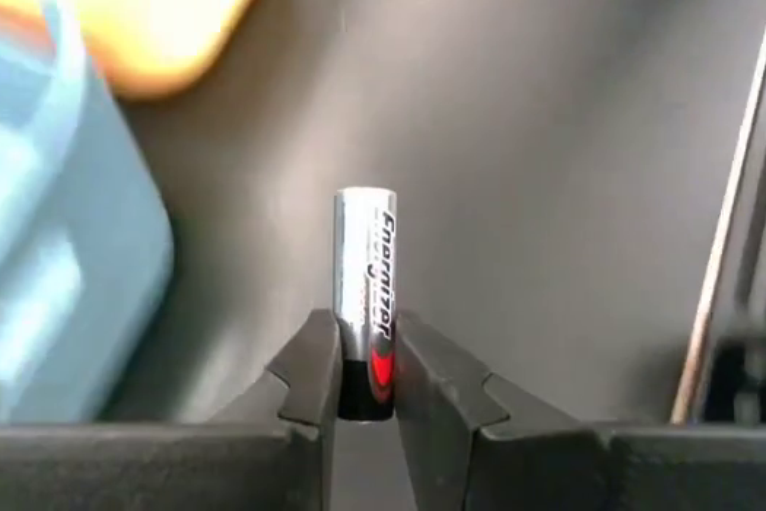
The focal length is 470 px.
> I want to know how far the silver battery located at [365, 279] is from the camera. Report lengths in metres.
around 0.099 m
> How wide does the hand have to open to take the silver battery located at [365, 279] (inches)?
around 0.5 in
